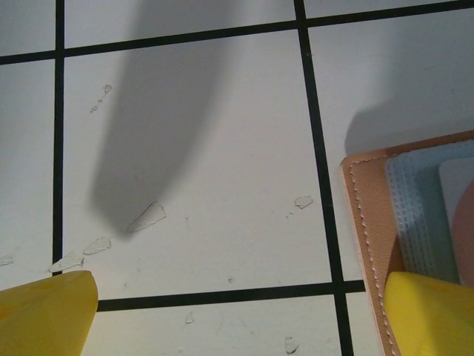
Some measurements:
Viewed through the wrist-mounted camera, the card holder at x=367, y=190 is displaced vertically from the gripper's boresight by 24 mm up.
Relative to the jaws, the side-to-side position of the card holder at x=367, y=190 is 44 mm right.
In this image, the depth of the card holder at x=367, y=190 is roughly 101 mm.
